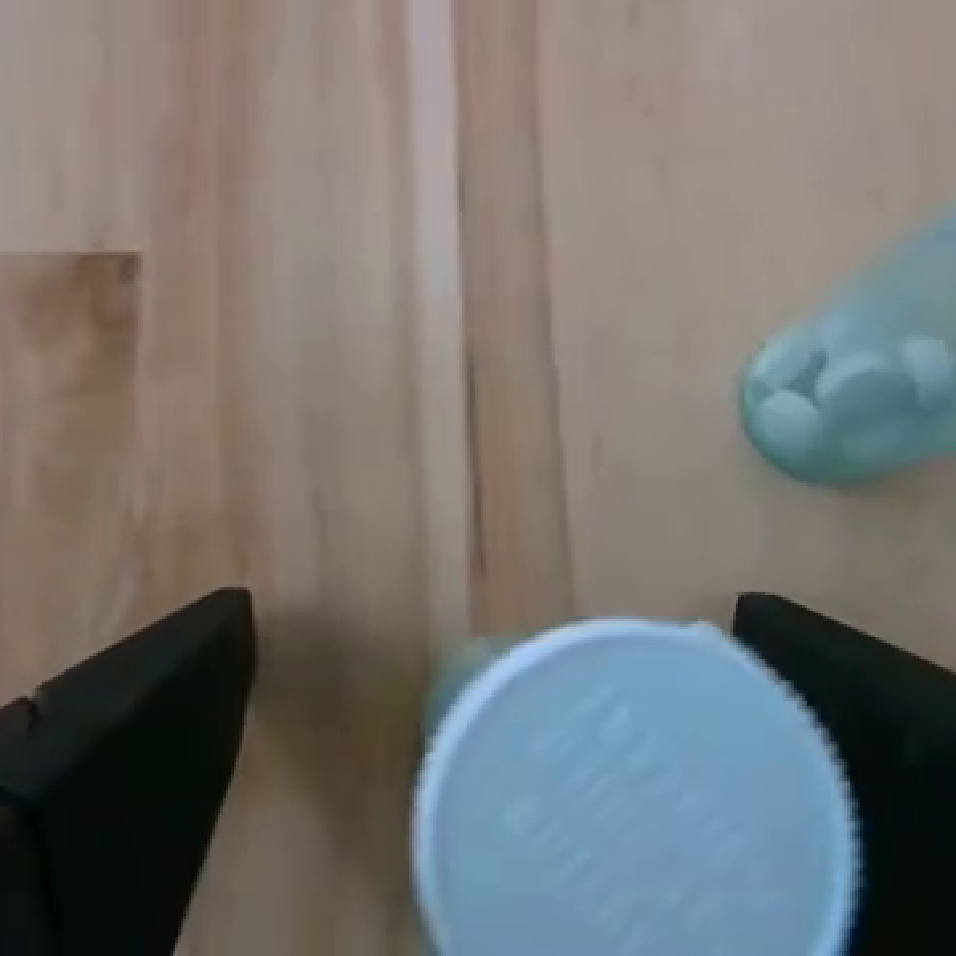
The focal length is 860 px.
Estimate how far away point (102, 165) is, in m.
0.122
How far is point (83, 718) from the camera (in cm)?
6.9
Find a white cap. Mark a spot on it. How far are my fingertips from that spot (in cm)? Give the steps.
Where the fingertips would meet: pixel (510, 635), depth ≈ 11.0 cm
White cap: pixel (633, 821), depth ≈ 5.5 cm
Ahead = object depth − fingertip depth = 5.5 − 11.0 = -5.5 cm
Right of the fingertips ≈ 0.3 cm
Down from the fingertips ≈ 0.3 cm
Distance = √(ahead² + right² + down²) = √((-5.5)² + 0.3² + 0.3²) = 5.5 cm
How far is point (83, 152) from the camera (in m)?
0.122
